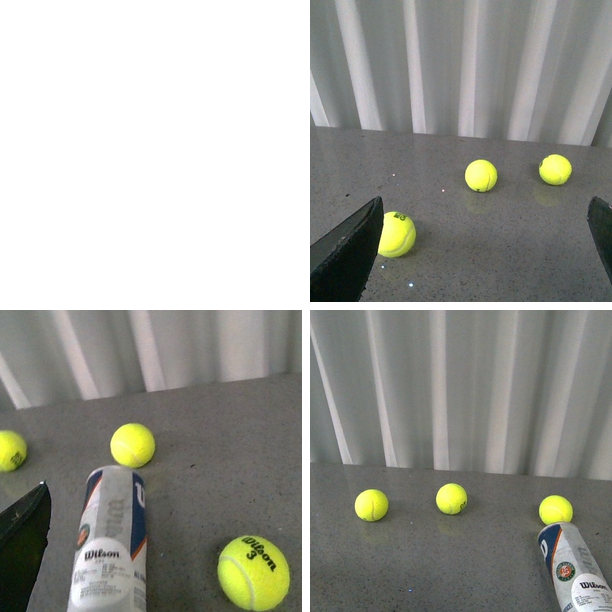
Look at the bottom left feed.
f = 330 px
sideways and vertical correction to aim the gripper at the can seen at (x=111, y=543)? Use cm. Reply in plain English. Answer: Shift 5.4 cm to the left and 20.1 cm down.
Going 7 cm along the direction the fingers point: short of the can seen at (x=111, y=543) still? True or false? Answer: True
